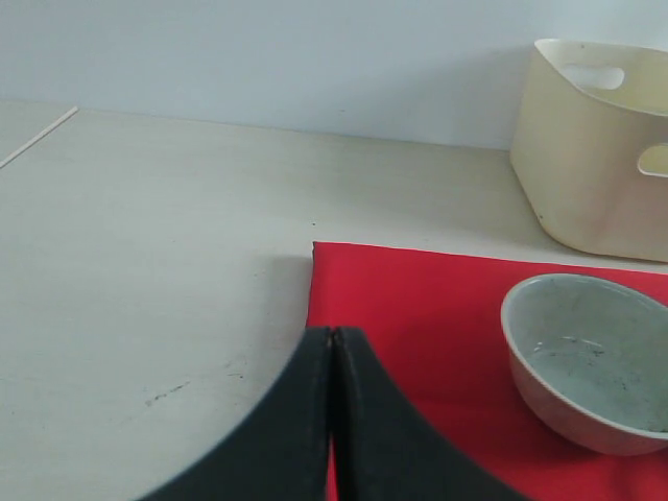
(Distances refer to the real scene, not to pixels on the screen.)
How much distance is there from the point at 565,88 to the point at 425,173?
0.18 m

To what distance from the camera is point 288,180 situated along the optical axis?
1.868ft

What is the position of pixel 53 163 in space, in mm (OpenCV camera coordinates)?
(-297, -68, 554)

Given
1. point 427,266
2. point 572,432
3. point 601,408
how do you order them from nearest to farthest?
1. point 572,432
2. point 601,408
3. point 427,266

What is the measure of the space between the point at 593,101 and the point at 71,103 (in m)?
0.62

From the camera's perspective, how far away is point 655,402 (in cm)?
31.2

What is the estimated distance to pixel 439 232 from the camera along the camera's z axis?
0.50m

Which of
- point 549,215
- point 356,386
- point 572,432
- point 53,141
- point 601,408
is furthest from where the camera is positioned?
point 53,141

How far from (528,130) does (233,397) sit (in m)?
0.44

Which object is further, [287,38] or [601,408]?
[287,38]

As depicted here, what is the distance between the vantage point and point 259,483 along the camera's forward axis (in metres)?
0.06

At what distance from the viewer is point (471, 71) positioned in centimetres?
62.9

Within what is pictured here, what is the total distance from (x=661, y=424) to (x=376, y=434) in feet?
1.00

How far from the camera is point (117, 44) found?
0.64m

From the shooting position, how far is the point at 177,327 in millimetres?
371

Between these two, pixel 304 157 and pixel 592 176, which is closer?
pixel 592 176

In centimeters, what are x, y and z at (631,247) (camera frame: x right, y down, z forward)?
(27.5, 1.9, 47.6)

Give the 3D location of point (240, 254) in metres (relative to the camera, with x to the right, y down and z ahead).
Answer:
(-0.080, 0.023, 0.447)

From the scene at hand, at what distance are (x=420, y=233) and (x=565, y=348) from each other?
0.587ft

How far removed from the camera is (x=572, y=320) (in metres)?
0.35

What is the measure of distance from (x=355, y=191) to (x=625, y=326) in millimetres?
296

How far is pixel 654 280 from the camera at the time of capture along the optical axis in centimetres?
44.9

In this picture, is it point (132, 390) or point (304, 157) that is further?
point (304, 157)
